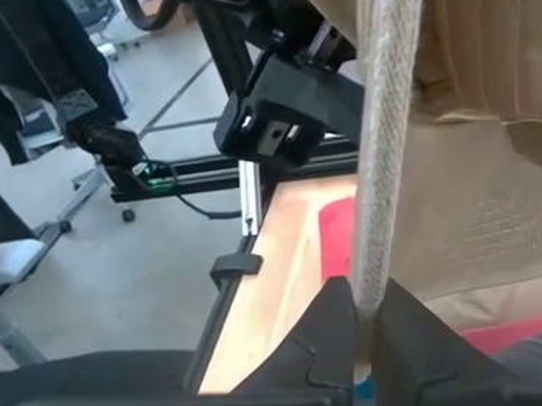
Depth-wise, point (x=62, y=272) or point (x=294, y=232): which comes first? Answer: When point (x=62, y=272) and point (x=294, y=232) are compared by distance to the camera, the closer is point (x=294, y=232).
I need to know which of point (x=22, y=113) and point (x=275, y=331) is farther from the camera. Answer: From the camera's viewpoint, the farther of point (x=22, y=113) and point (x=275, y=331) is point (x=22, y=113).
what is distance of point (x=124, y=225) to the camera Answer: Relative to the camera, point (x=124, y=225) sits at a depth of 2.42 m.
